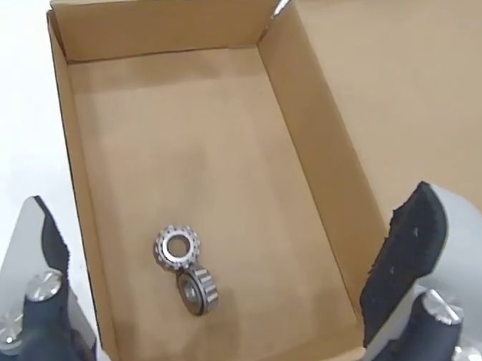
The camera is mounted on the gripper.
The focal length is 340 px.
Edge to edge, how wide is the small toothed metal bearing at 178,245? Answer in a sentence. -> The estimated width of the small toothed metal bearing at 178,245 is 3.5 centimeters.
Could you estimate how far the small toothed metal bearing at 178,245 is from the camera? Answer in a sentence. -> Seen from the camera, the small toothed metal bearing at 178,245 lies at a depth of 28.0 centimeters.
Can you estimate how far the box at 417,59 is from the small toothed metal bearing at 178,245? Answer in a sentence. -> The actual distance between the small toothed metal bearing at 178,245 and the box at 417,59 is close to 26.5 centimeters.
